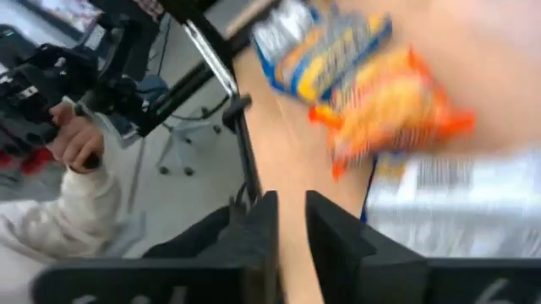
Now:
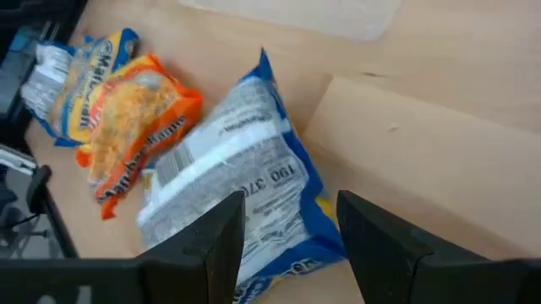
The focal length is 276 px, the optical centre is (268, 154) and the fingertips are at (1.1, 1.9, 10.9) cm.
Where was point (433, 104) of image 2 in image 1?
out of view
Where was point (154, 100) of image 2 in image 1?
[423, 107]
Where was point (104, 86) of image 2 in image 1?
[377, 74]
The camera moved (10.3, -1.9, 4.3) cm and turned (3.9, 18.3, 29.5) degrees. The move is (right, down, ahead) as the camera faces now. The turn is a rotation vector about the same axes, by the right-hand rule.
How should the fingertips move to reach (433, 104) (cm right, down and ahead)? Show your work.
Same point in image 1: out of view, so can't triangulate
Estimated depth ≈ 12.8 cm
Right of the camera = (x - centre x) · depth / focal length = (433 - 268) · 12.8 / 276 = 7.7 cm
Down from the camera = (y - centre y) · depth / focal length = (104 - 154) · 12.8 / 276 = -2.3 cm
Offset = (right, down, depth) - fingertips = (7.7, -2.3, 12.8) - (1.1, 1.9, 10.9) = (6.6, -4.2, 1.9) cm
Between the fingers? no
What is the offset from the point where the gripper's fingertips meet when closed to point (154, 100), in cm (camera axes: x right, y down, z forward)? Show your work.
Same point in image 1: (423, 107)
Lens distortion: small
With the camera's turn undone = (423, 107) rotated by (-3.9, -18.3, -29.5) degrees = (291, 88)
Shift in x = 291 - 154 = 137 px
Pixels from centre = 291 - 268 = 23 px
Depth = (focal length · move right - pixels from centre · move ahead) / shift = (276 · 10.3 - 23 · 4.3) / 137 = (2842.8 - 98.9) / 137 = 2743.9 / 137 = 20.0 cm
Right of the camera = (x - centre x) · depth / focal length = (154 - 268) · 20.0 / 276 = -8.3 cm
Down from the camera = (y - centre y) · depth / focal length = (100 - 154) · 20.0 / 276 = -3.9 cm
Offset = (right, down, depth) - fingertips = (-8.3, -3.9, 20.0) - (1.1, 1.9, 10.9) = (-9.4, -5.8, 9.1) cm
Between the fingers? no
